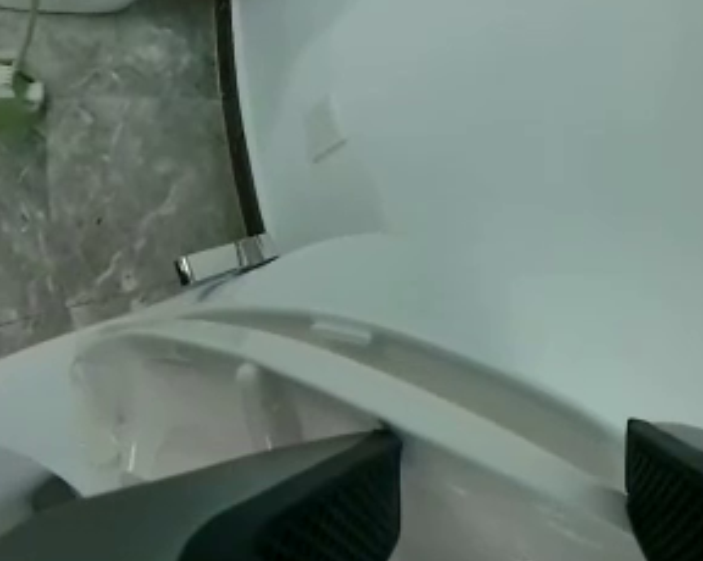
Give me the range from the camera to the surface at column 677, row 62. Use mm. Its depth is about 215 millimetres.
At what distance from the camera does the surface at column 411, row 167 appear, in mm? Maybe 498 millimetres.
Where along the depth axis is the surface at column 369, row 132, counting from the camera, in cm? 54.6 centimetres or so.
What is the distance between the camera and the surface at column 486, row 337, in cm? 46.8 centimetres from the camera.
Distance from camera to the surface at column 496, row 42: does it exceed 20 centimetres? Yes
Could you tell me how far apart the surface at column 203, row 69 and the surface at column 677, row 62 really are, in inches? ~39.3 inches
